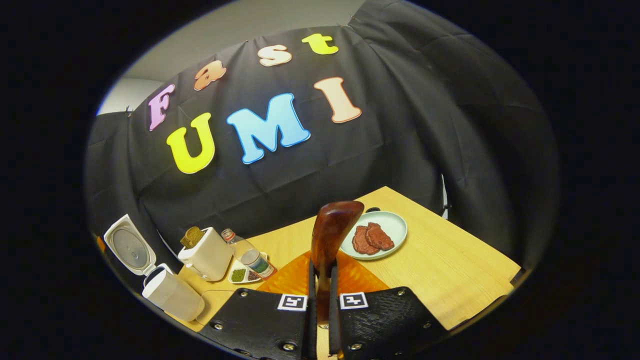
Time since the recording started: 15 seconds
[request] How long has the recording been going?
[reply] It has been going for 15 seconds.
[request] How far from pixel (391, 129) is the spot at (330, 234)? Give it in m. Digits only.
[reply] 0.815
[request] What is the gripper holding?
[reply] It appears to be holding a glossy brown, wooden-looking handle.
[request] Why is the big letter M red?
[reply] The letter M is actually blue, not red.
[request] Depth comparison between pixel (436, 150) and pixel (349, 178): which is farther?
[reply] pixel (349, 178)
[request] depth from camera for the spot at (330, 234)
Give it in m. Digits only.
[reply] 0.091
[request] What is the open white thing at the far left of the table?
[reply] A white rice cooker
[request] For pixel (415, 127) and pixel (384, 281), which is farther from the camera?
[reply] pixel (415, 127)
